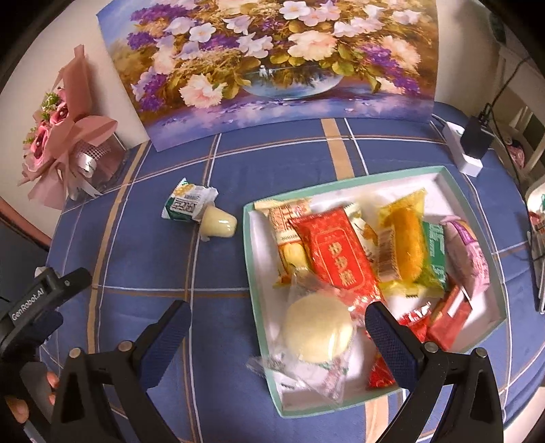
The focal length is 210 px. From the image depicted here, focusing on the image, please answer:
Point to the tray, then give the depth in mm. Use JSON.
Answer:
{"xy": [436, 183], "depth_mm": 237}

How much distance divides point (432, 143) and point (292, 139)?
264 mm

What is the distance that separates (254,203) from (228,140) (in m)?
0.191

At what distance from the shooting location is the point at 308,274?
0.183 metres

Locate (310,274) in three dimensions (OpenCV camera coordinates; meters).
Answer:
(0.031, 0.030, 0.183)

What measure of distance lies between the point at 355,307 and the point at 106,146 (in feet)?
1.822

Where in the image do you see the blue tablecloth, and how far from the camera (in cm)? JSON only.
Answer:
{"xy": [153, 272], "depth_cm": 26.0}

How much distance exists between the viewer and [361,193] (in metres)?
0.247

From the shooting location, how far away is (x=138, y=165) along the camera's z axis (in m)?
0.385

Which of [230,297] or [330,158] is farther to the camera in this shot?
[330,158]

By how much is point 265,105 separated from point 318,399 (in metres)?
0.431

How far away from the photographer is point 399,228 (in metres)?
0.173

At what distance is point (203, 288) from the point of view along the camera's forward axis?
239 millimetres

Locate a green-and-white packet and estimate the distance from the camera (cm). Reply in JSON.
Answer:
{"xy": [187, 204], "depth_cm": 26.4}

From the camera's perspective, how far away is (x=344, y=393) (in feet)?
0.532

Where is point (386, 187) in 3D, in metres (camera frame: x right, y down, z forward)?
(0.147, -0.070, 0.243)

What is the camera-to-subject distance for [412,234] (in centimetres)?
16.6

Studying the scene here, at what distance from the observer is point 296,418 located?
15.9 cm

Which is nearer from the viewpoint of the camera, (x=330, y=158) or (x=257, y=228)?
(x=257, y=228)

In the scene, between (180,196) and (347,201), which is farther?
(180,196)

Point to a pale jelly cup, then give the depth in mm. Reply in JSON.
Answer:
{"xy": [220, 223], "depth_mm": 242}
